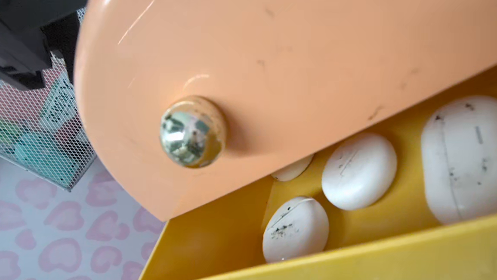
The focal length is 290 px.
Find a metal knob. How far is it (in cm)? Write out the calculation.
Position in the image: (193, 123)
Edge pixels: (169, 108), (217, 156)
Span in the image = √((217 − 169)² + (156 − 108)²) = 68 px
True span ≈ 2.2 cm
Distance = focal length × true span ÷ span in the image = 290 × 2.2 ÷ 68 = 9.4 cm
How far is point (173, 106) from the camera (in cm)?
9.7
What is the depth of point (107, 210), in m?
0.64
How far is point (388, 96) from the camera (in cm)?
7.7
